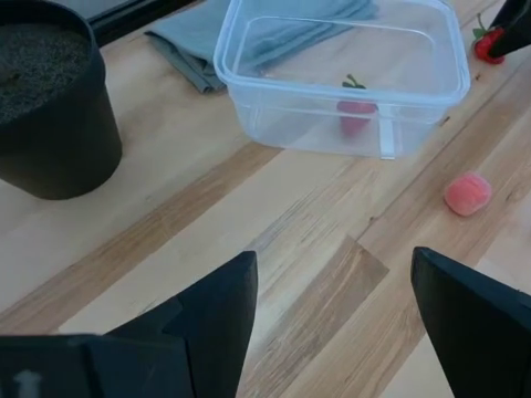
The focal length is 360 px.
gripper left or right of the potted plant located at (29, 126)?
right
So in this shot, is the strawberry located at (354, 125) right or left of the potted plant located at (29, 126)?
right
